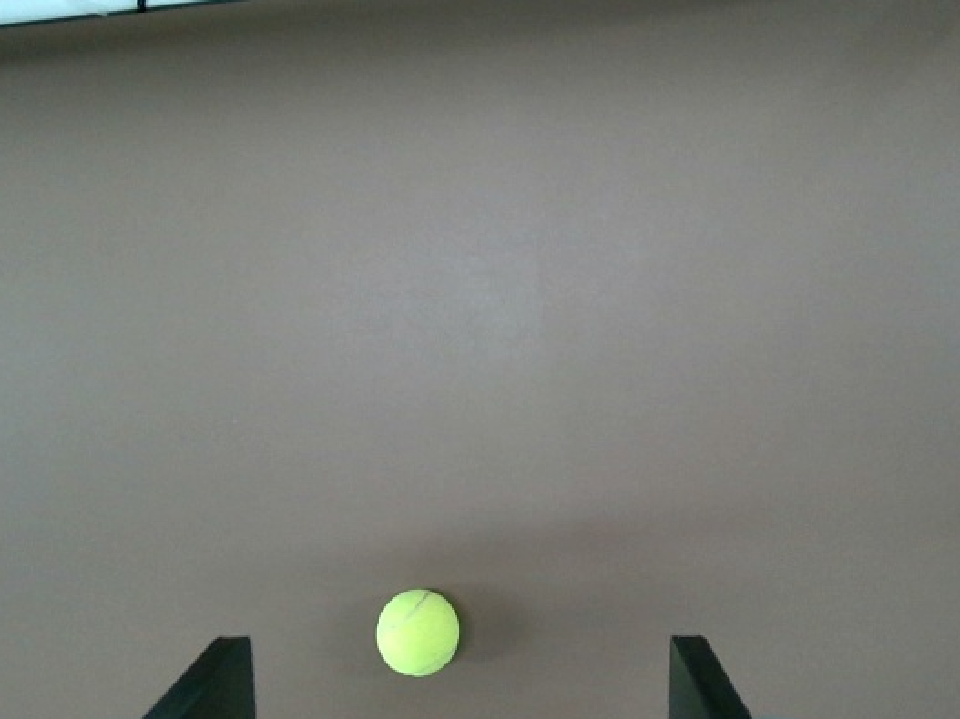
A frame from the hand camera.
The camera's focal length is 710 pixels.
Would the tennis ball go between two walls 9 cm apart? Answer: yes
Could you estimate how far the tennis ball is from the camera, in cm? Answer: 55.5
